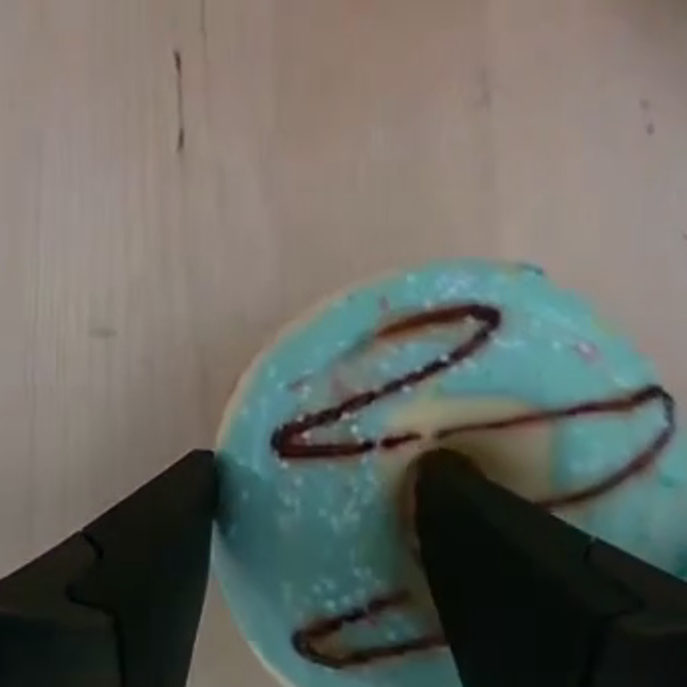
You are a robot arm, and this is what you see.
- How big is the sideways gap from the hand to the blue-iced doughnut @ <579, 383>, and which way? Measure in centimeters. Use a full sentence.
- To be in line with the blue-iced doughnut @ <579, 383>, the fingertips should slide 4.2 centimeters to the right.
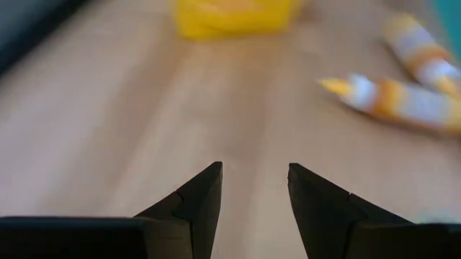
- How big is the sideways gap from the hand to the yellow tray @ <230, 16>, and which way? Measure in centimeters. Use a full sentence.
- To be in line with the yellow tray @ <230, 16>, the fingertips should slide 1.3 centimeters to the left.
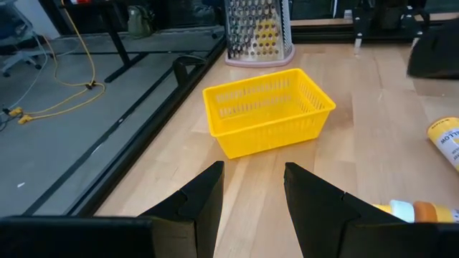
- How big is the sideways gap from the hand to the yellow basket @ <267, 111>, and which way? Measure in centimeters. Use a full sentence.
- To be in line with the yellow basket @ <267, 111>, the fingertips should slide 4.7 centimeters to the right.
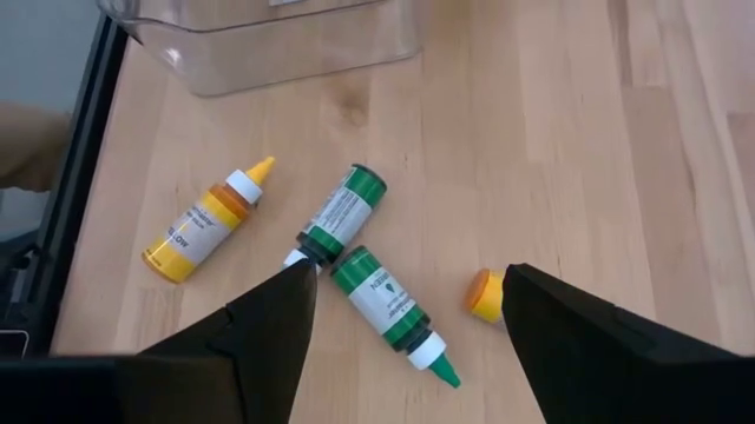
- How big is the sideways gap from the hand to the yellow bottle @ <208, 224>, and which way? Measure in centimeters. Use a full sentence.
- To be in line with the yellow bottle @ <208, 224>, the fingertips should slide 13.5 centimeters to the left.
